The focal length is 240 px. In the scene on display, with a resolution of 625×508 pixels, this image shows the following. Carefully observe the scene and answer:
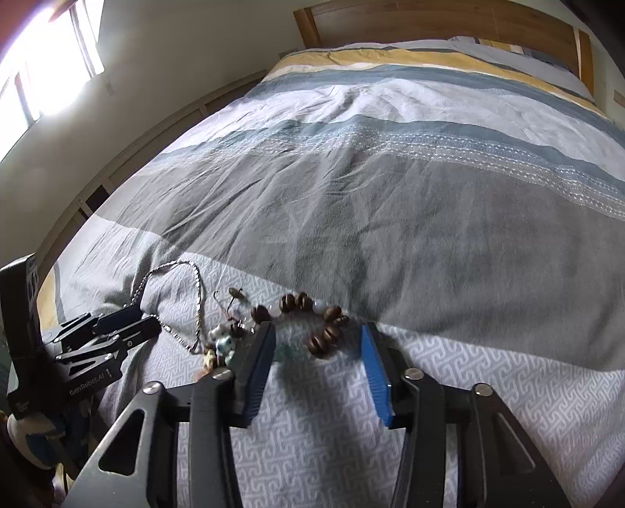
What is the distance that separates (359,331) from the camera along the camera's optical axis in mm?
110

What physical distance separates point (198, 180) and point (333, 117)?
214 mm

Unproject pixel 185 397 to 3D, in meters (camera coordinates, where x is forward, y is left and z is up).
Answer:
(0.066, 0.046, -0.046)

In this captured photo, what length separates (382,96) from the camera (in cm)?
34.3

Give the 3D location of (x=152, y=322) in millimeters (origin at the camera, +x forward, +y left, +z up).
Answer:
(140, 119, -40)

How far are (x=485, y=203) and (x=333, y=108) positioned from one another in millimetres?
325

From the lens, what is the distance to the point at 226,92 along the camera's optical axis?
1.240 metres

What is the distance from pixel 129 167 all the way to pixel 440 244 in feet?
4.649

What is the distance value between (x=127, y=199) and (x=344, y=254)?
510 mm

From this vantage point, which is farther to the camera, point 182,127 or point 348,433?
point 182,127

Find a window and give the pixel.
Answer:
[35,66]

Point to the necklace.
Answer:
[199, 289]

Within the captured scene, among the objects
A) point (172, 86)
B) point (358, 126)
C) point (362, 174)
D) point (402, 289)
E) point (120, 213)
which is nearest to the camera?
point (402, 289)

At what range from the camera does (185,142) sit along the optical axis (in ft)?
1.739

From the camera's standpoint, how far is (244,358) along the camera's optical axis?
8.5 centimetres

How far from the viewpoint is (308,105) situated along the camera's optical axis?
39.8cm

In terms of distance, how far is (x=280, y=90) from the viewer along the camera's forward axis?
2.181ft

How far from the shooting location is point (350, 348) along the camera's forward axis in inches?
4.19

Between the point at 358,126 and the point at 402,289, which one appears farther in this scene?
the point at 358,126
